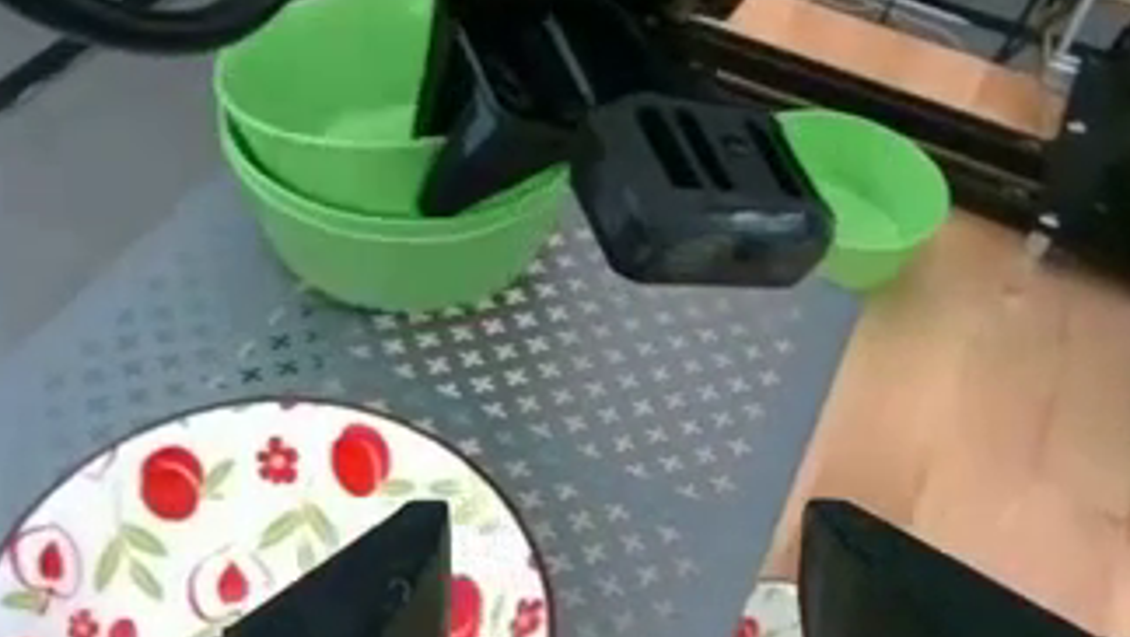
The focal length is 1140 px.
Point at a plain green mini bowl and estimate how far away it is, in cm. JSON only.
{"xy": [376, 260], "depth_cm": 33.9}
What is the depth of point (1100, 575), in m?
0.521
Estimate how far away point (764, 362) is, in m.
0.378
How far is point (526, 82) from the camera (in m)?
0.270
